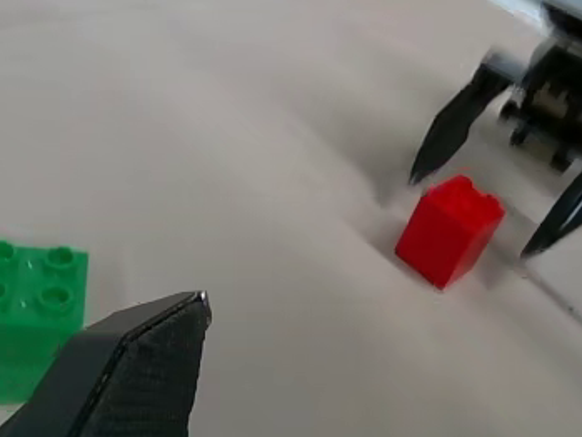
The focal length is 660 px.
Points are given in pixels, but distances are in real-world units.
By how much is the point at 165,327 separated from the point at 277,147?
260mm

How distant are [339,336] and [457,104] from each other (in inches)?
6.11

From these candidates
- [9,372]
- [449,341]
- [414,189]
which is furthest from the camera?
[414,189]

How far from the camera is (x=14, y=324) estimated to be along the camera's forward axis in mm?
186

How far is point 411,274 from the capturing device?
28.9 centimetres

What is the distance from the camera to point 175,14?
42.9 cm

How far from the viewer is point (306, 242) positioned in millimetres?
288

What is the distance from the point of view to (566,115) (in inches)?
12.56

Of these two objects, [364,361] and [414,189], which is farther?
[414,189]

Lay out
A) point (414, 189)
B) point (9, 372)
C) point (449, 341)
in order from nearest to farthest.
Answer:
1. point (9, 372)
2. point (449, 341)
3. point (414, 189)

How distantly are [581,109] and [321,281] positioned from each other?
0.15 metres

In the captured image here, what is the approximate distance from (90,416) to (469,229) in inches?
8.98

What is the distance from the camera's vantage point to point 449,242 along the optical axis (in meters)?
0.28

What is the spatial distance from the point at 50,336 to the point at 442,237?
6.37 inches

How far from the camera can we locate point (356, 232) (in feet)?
0.99

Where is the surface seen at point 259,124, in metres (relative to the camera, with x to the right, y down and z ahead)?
(-0.015, -0.049, 0.355)

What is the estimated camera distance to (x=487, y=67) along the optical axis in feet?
1.11

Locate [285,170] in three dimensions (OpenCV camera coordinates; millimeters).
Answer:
(-2, -23, 327)

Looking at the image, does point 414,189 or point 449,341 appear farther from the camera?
point 414,189

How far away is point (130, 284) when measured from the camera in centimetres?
24.5

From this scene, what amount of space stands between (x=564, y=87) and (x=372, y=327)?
6.24 inches

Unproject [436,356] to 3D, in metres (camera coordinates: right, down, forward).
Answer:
(0.057, 0.054, 0.253)

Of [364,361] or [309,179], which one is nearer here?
[364,361]
